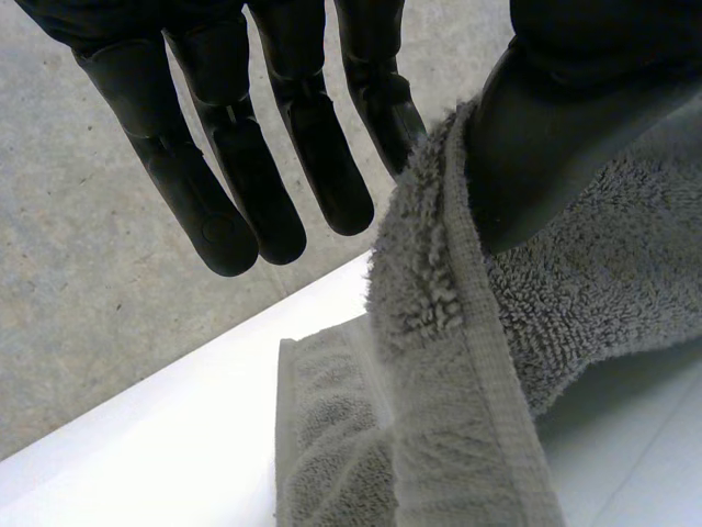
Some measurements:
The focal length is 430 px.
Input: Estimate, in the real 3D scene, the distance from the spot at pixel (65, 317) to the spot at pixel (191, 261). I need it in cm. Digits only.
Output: 16.4
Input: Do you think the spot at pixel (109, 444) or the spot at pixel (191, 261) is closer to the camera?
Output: spot at pixel (109, 444)
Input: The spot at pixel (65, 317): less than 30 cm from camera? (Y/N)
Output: N
